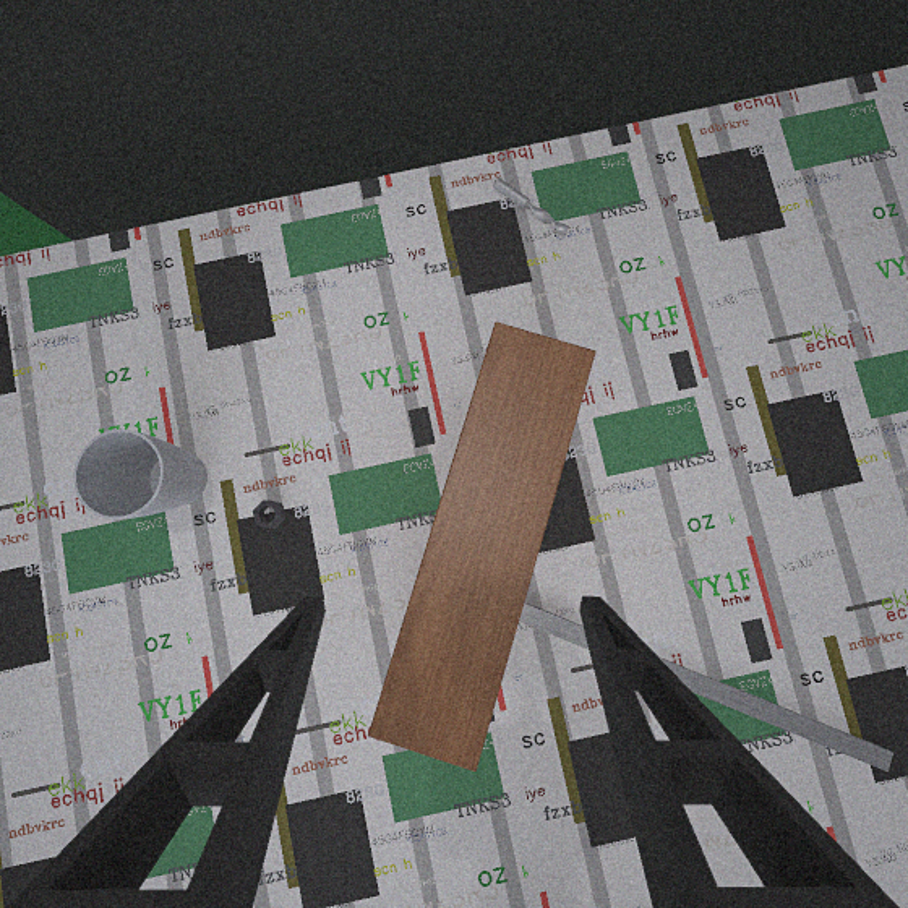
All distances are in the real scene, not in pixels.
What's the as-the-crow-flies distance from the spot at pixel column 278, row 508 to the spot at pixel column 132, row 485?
Around 10.3cm.
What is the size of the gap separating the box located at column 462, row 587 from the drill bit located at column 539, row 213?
Around 13.1cm.
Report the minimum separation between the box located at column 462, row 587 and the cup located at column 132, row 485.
Around 17.0cm.
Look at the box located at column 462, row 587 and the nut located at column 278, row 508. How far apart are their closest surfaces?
Around 11.2cm.
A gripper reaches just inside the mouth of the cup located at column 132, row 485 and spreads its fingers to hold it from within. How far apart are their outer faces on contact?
Around 5.3cm.
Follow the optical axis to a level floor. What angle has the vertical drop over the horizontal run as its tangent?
Around 84 degrees.
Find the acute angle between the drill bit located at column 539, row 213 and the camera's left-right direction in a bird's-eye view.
Around 37 degrees.
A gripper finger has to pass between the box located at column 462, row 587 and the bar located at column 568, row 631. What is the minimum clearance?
Around 0.7cm.
